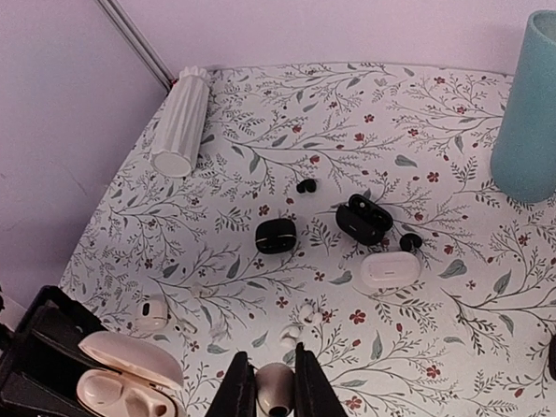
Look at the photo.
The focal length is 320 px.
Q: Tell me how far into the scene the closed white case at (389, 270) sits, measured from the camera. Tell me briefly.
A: Approximately 0.323 meters.
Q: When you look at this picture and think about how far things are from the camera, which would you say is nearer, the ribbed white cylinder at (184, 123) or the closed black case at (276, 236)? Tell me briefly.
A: Should be the closed black case.
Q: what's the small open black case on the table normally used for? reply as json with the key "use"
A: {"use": "storing and charging wireless earbuds"}
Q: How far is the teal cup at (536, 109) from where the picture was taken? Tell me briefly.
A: Roughly 0.213 meters.
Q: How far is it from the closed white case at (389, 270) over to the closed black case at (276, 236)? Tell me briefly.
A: ~0.144 meters
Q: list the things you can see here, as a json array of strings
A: ["ribbed white cylinder", "teal cup", "open black case", "closed black case", "white cases", "black earbuds", "white earbuds", "floral tablecloth", "black gripper fingers"]
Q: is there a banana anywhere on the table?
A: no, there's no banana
